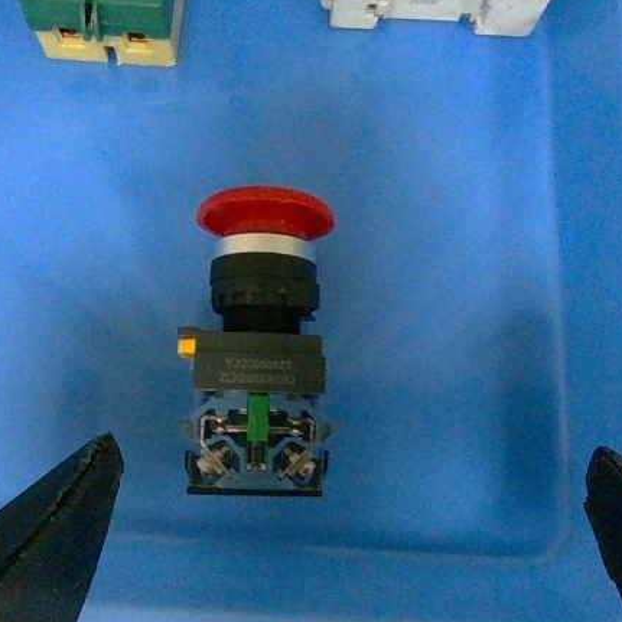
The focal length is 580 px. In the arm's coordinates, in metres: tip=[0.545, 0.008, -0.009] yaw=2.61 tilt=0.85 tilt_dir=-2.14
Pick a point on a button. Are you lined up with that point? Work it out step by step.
Button: pixel (260, 357)
Where the gripper would land, going straight down: (320, 459)
Offset right in the picture ~ -0.015 m
Offset up in the picture ~ 0.024 m
Picture right, in the arm's axes = (cos(yaw), sin(yaw)) = (cos(2.61), sin(2.61)) = (-0.862, 0.507)
Picture up, in the arm's axes = (-sin(yaw), cos(yaw)) = (-0.507, -0.862)
Move = offset right * picture right + offset up * picture up = -0.015 * (-0.862, 0.507) + 0.024 * (-0.507, -0.862) = (0.001, -0.028) m
New position = tip + move = (0.545, 0.008) + (0.001, -0.028) = (0.546, -0.020) m
Distance to move = sqrt(0.001**2 + (-0.028)**2) = 0.028 m
Lined up (within 0.02 m)? 0.028 >= 0.02, so no
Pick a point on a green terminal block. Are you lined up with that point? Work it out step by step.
Green terminal block: pixel (103, 9)
Where the gripper would land, going straight down: (320, 459)
Offset right in the picture ~ -0.065 m
Offset up in the picture ~ 0.129 m
Picture right, in the arm's axes = (cos(yaw), sin(yaw)) = (cos(2.61), sin(2.61)) = (-0.862, 0.507)
Picture up, in the arm's axes = (-sin(yaw), cos(yaw)) = (-0.507, -0.862)
Move = offset right * picture right + offset up * picture up = -0.065 * (-0.862, 0.507) + 0.129 * (-0.507, -0.862) = (-0.009, -0.144) m
New position = tip + move = (0.545, 0.008) + (-0.009, -0.144) = (0.536, -0.136) m
Distance to move = sqrt((-0.009)**2 + (-0.144)**2) = 0.144 m
Lined up (within 0.02 m)? 0.144 >= 0.02, so no
